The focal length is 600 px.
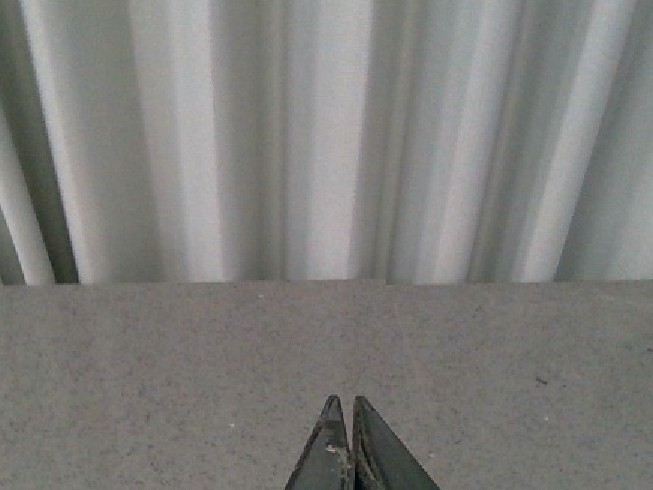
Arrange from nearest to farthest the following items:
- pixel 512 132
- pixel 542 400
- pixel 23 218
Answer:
1. pixel 542 400
2. pixel 23 218
3. pixel 512 132

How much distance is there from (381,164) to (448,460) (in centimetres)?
31.2

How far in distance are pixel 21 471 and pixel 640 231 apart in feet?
2.08

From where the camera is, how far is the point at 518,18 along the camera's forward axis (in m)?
0.54

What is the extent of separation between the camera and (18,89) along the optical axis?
55.6 cm

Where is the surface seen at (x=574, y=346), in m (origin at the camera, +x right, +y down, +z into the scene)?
(0.228, 0.094, 0.561)

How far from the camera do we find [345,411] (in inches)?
3.58

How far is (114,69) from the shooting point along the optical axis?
1.851 ft

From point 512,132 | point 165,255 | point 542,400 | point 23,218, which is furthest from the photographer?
point 165,255

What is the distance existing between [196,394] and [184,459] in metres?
0.07

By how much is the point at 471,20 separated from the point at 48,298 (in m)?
0.48

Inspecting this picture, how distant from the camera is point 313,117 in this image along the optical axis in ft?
1.94

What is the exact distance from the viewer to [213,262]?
0.65 metres

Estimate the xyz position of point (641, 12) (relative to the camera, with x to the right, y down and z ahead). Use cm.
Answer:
(28.0, -20.6, 56.2)

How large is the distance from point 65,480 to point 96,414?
0.07m

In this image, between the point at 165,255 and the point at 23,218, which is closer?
the point at 23,218

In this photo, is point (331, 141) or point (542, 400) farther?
point (331, 141)

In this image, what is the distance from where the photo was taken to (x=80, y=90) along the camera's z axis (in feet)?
1.78

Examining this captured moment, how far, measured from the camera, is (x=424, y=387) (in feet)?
1.64

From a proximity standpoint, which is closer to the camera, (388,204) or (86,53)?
(86,53)

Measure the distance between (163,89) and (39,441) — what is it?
13.33 inches

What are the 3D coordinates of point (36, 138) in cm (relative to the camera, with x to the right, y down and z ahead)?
(-29.2, -10.8, 58.6)

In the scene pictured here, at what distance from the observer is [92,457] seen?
41.6 centimetres
